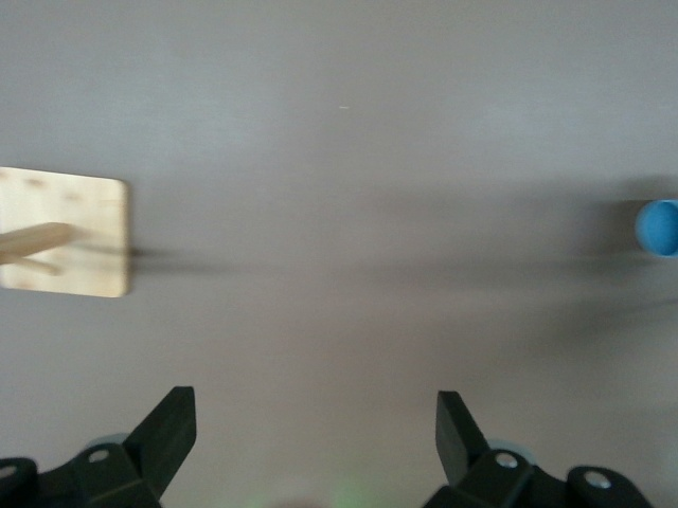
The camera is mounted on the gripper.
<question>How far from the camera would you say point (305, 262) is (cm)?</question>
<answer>57.2 cm</answer>
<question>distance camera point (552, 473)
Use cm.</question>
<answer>68.1 cm</answer>
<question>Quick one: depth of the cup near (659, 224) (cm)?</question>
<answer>55.4 cm</answer>
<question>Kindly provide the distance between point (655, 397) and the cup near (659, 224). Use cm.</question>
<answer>29.9 cm</answer>
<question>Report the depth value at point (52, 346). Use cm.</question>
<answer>58.1 cm</answer>
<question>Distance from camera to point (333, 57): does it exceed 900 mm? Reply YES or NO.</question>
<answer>NO</answer>
